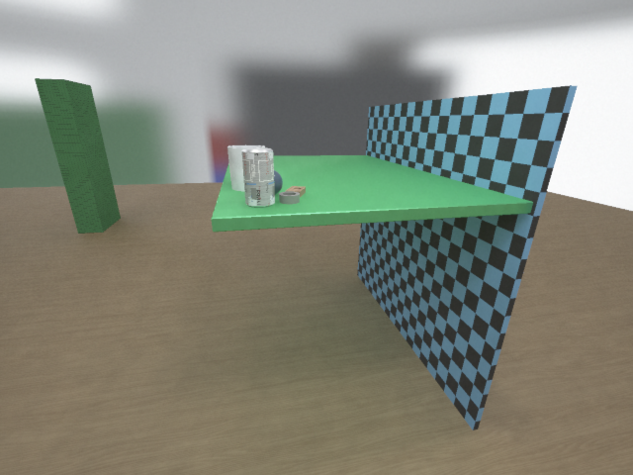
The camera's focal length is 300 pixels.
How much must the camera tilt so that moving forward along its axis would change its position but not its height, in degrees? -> 21 deg
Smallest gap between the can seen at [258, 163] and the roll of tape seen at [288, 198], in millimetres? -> 13 millimetres
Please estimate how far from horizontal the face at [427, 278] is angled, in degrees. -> 90 deg
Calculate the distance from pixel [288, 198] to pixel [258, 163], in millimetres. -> 106 millimetres
